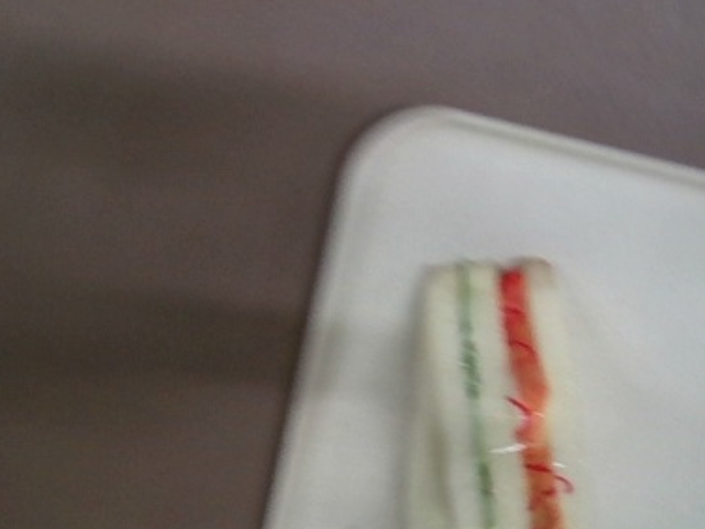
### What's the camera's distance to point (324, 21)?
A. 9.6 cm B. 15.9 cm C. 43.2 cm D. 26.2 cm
D

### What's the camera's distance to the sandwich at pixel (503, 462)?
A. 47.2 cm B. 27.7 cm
B

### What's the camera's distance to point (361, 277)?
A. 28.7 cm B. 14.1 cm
A

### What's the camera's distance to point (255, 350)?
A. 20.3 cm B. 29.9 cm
B

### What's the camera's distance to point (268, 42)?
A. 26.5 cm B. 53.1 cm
A

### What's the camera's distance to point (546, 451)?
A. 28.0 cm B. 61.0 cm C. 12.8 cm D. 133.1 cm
A

